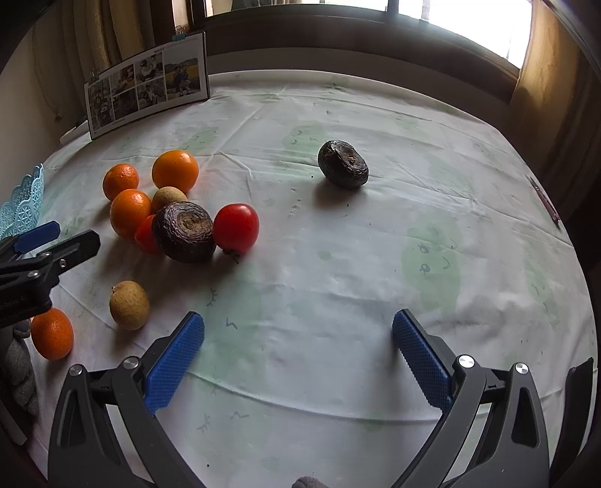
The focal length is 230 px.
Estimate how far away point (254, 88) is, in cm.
34.1
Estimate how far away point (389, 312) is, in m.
0.115
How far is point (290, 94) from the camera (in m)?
0.312
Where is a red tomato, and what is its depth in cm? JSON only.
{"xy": [236, 221], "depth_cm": 12.3}
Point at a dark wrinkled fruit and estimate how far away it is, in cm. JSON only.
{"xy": [343, 166], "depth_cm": 15.5}
